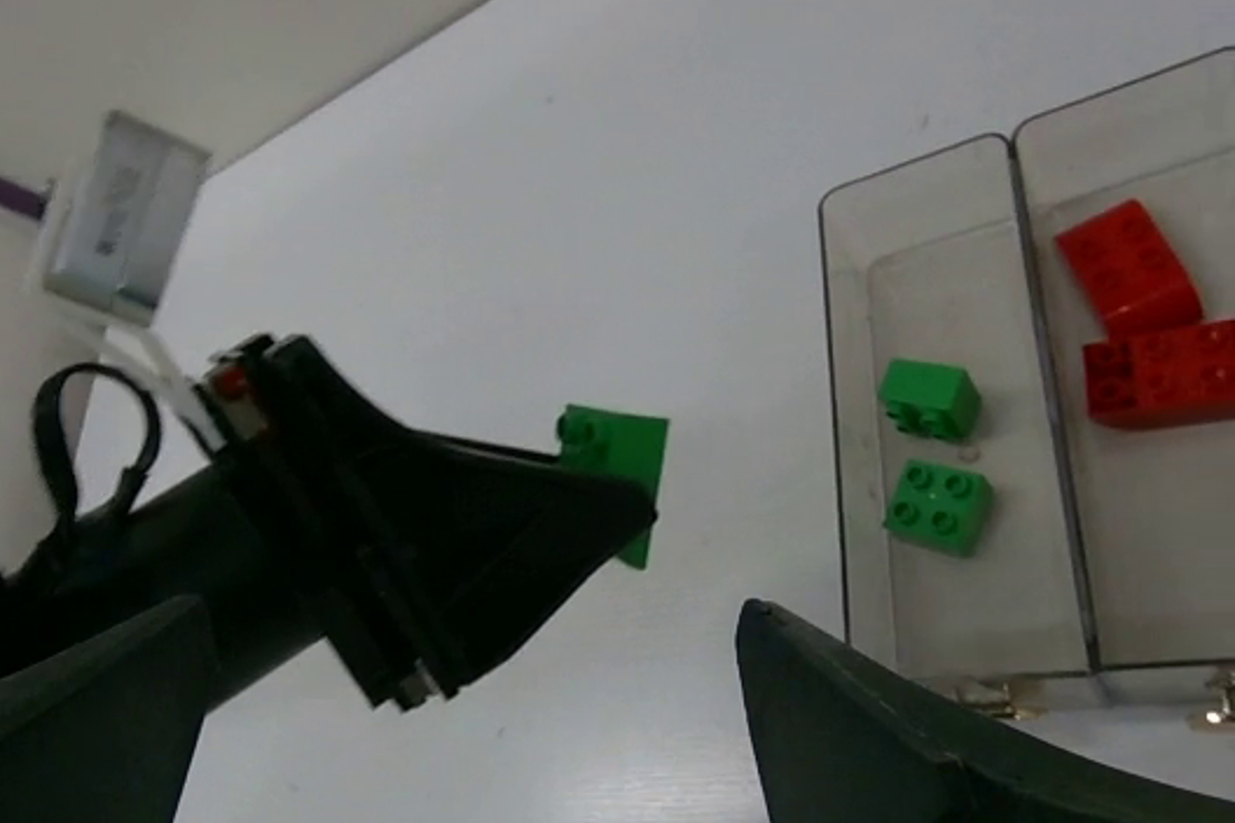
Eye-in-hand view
Q1. What is the length of the red lego at 1133,279 at its widest or tallest, whichever is longer, in metres? No need to be exact.
A1. 0.05

Q2. Estimate the distance between the camera and the green lego at 941,506. Measure in metres. No need to be exact.
A2. 0.37

Q3. how far away is the green brick at 932,400 from the camera in this shot
Measure in metres. No need to be exact.
A3. 0.38

Q4. distance from the green brick at 932,400 to the green lego at 941,506, in metres? No need to be exact.
A4. 0.04

